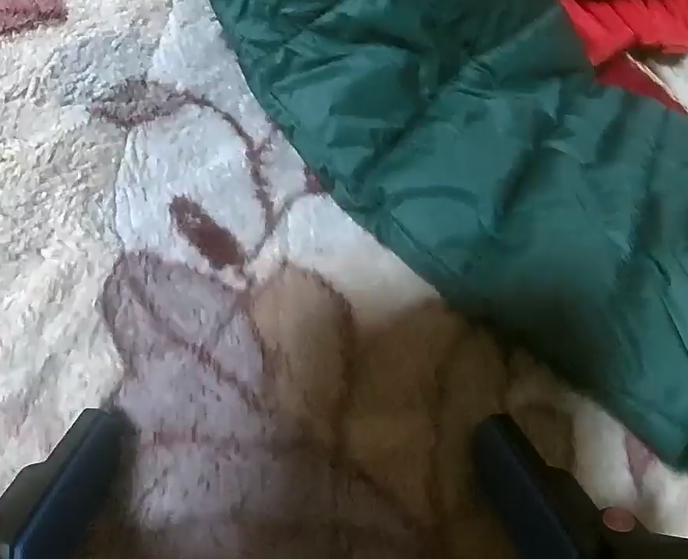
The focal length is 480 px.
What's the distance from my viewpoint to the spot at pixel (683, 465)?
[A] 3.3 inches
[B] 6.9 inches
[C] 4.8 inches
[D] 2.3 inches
[A]

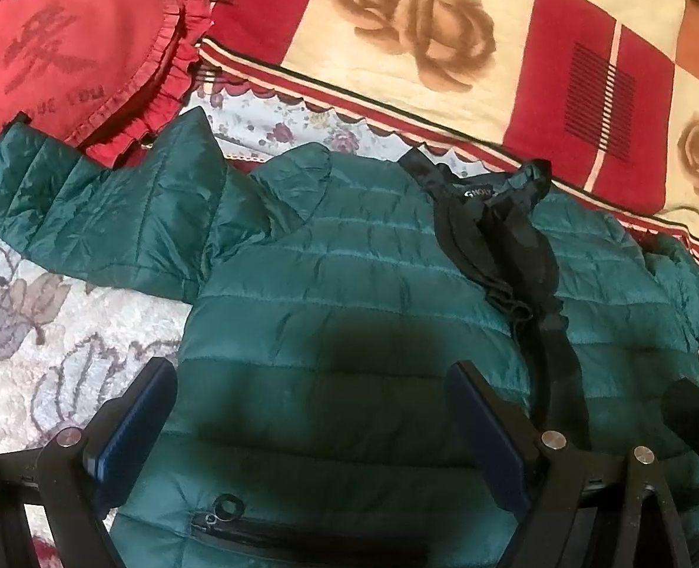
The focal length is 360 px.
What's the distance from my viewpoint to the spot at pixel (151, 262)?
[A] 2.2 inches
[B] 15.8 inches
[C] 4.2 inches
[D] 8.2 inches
[D]

